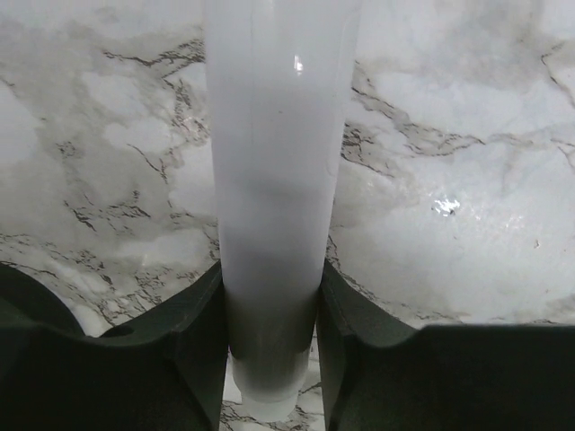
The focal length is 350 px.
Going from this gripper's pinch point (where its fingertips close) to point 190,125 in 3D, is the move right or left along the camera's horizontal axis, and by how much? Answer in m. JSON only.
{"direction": "left", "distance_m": 0.034}

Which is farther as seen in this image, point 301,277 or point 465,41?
point 465,41

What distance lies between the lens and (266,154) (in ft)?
0.285

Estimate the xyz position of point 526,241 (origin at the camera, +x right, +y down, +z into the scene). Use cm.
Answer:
(10.9, 1.0, 16.1)

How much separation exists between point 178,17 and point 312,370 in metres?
0.166

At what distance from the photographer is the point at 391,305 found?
0.543 feet

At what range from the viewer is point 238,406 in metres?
0.174

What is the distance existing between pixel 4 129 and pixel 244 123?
0.123 meters

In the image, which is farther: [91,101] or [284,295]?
[91,101]

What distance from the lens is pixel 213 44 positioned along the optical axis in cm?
8.0

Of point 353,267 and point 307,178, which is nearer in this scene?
point 307,178

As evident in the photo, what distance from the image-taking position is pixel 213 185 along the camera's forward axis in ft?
0.494

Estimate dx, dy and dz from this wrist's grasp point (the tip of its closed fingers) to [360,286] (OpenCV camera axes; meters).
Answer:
(0.039, 0.012, 0.014)

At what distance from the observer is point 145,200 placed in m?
0.151

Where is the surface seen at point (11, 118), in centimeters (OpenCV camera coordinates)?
(-11.4, -4.2, 14.2)

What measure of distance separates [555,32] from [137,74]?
0.559 feet

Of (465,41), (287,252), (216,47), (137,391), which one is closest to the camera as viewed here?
(137,391)

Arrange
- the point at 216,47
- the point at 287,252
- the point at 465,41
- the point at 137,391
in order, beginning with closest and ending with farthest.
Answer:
the point at 137,391 → the point at 216,47 → the point at 287,252 → the point at 465,41

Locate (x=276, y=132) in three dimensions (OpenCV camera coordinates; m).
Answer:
(-0.003, -0.021, 0.084)

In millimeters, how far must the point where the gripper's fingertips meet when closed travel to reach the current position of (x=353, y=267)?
37

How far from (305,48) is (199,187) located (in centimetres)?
8.9

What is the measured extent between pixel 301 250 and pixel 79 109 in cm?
11.1

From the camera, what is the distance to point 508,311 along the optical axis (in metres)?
0.168

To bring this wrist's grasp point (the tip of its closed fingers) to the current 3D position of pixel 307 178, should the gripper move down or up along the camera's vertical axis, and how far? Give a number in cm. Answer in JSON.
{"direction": "up", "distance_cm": 3.0}

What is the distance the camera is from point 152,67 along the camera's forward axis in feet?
0.458

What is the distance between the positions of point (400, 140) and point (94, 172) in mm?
130

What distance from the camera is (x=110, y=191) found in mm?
150
